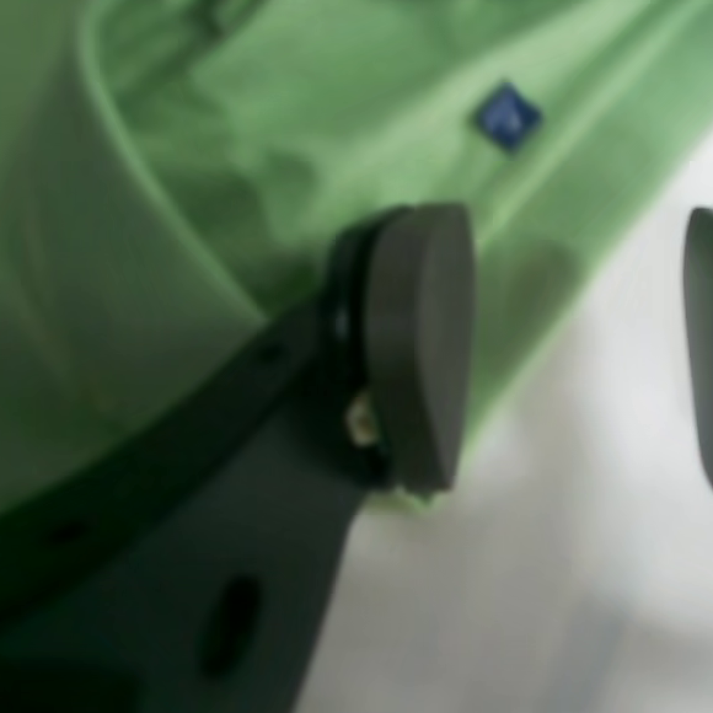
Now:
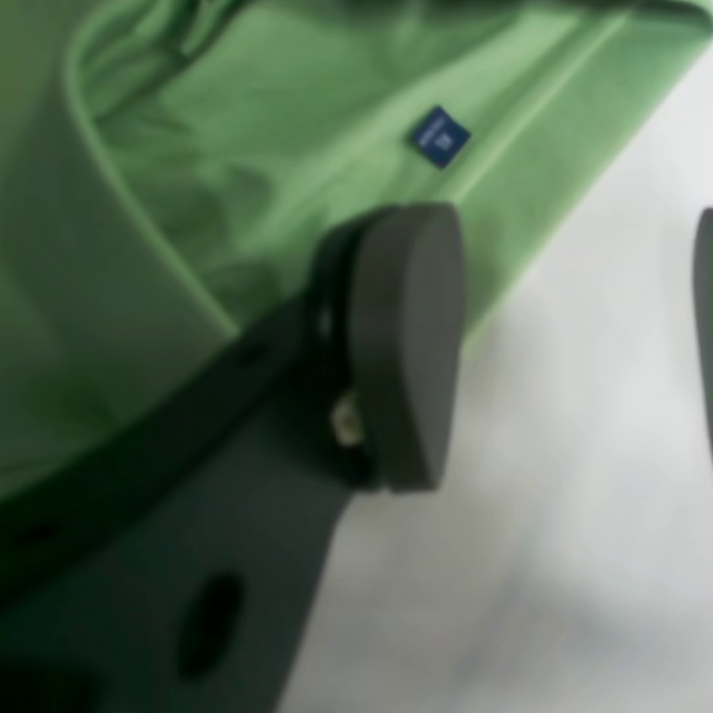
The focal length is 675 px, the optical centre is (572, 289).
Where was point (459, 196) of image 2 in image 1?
[529, 183]
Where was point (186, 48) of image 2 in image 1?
[221, 18]
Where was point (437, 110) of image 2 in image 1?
[505, 87]
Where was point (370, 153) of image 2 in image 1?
[429, 135]
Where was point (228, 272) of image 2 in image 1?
[263, 265]
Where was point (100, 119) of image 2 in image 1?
[121, 99]
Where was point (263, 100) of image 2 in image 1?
[307, 78]
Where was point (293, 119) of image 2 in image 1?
[341, 100]
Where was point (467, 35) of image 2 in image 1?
[538, 3]
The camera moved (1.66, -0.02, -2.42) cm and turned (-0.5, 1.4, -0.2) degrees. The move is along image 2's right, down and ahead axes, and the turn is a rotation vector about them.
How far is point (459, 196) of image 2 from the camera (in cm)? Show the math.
Match in image 1: (529, 183)
Lens distortion: small
Corrected for the turn = (529, 183) rotated by (0.5, -1.4, 0.2) degrees = (513, 177)
Disparity in x = 513 - 459 = 54 px
Pixels from centre = 513 - 572 = -59 px
Depth = (focal length * move right - pixels from centre * move ahead) / disparity = (675 * 1.66 - (-59) * (-2.42)) / 54 = (1120.5 - 142.78) / 54 = 977.72 / 54 = 18.1 cm
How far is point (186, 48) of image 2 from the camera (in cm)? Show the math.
Match in image 1: (221, 18)
Lens distortion: small
Corrected for the turn = (221, 18) rotated by (0.5, -1.4, 0.2) degrees = (199, 6)
Disparity in y = 6 - 48 = -42 px
Pixels from centre = 6 - 289 = -283 px
Depth = (focal length * move down - pixels from centre * move ahead) / disparity = (675 * (-0.02) - (-283) * (-2.42)) / (-42) = (-13.5 - 684.86) / (-42) = -698.36 / (-42) = 16.6 cm
